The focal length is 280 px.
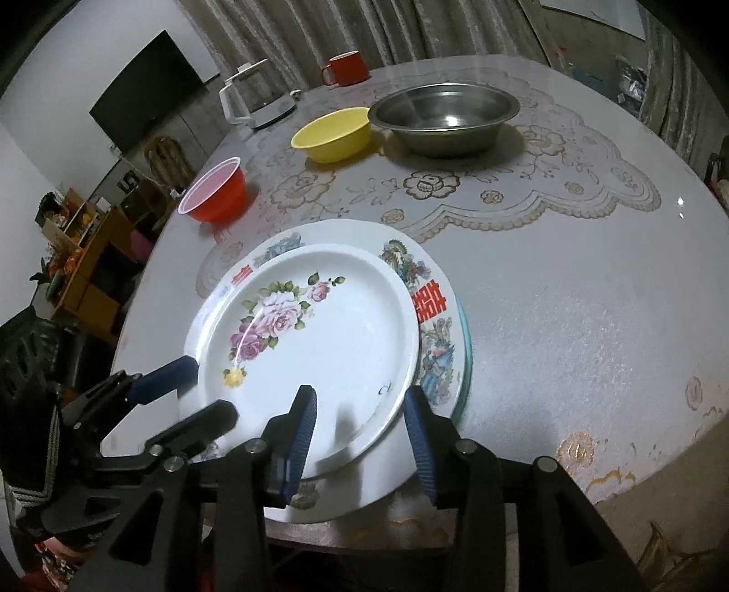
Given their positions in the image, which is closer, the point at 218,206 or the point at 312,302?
the point at 312,302

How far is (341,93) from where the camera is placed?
0.50 metres

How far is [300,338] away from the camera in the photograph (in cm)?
18.9

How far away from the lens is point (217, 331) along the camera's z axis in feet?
0.63

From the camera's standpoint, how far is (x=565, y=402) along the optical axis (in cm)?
12.9

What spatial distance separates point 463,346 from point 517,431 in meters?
0.07

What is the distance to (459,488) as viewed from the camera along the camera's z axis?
0.206 feet

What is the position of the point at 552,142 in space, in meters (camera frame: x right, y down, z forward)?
(0.237, -0.215, 0.228)

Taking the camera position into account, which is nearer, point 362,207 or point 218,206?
point 362,207

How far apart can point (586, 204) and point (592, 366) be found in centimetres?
15.8

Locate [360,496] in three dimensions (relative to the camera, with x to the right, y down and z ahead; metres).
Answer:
(0.001, 0.082, 0.111)

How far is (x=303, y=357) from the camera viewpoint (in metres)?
0.18

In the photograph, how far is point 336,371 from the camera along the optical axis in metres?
0.17

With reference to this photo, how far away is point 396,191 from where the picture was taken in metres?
0.26

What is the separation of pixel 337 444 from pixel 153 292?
0.38 metres

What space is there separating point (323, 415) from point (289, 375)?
38 millimetres

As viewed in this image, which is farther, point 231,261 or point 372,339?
point 231,261
